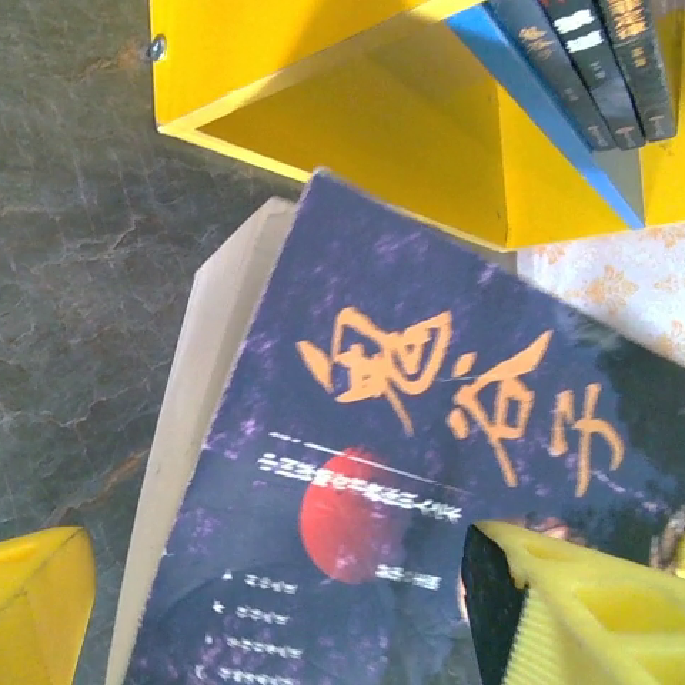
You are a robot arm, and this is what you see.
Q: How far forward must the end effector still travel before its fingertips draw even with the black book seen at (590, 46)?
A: Approx. 0.169 m.
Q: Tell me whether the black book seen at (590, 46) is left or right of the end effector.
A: Right.
